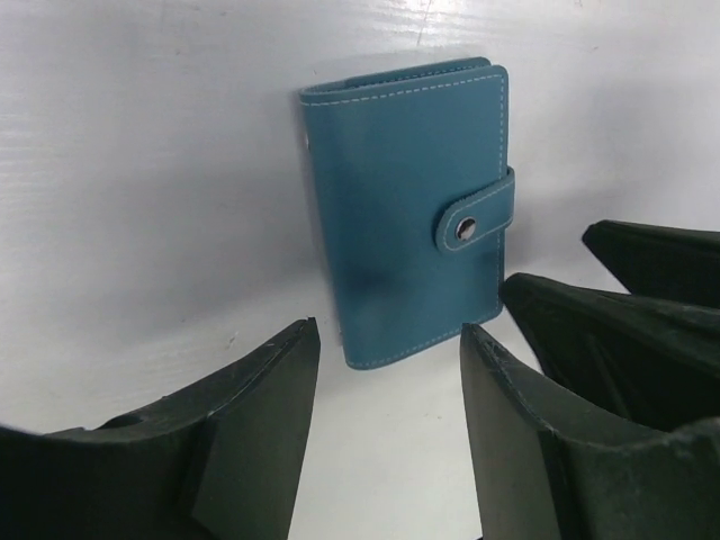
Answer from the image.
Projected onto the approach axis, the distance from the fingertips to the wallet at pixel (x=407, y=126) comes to 5.4 centimeters.
